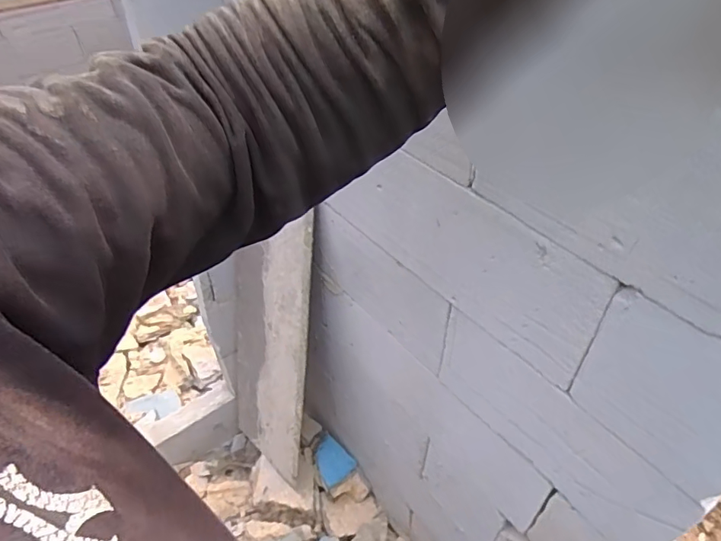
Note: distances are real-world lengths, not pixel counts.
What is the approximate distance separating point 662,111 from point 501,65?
0.474ft

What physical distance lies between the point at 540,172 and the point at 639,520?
0.46 meters

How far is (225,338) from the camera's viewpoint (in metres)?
1.40

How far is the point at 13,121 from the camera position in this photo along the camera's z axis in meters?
0.22

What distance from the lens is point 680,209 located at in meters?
0.40

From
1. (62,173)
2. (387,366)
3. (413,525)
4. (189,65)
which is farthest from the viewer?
(413,525)

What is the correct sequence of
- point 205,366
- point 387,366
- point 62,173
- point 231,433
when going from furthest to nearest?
point 205,366 → point 231,433 → point 387,366 → point 62,173

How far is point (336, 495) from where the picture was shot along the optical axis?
146.2cm

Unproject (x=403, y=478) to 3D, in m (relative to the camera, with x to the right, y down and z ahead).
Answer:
(0.109, 0.514, 1.237)

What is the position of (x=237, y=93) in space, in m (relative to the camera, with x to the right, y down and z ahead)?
(-0.068, -0.098, 0.276)

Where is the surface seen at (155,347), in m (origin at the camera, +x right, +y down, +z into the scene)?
(-0.743, 0.280, 1.835)

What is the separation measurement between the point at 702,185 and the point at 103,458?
0.44 meters

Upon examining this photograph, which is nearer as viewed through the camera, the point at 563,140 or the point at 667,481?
the point at 563,140

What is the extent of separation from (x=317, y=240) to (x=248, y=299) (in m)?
0.41

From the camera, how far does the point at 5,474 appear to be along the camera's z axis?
0.615 ft

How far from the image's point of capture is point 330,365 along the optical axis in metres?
1.27

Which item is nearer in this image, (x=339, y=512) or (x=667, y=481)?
(x=667, y=481)

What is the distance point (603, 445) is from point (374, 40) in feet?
1.84

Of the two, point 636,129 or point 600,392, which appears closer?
point 636,129

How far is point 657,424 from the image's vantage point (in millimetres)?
529

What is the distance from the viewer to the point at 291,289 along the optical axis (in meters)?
1.06

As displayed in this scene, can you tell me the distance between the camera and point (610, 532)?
672mm
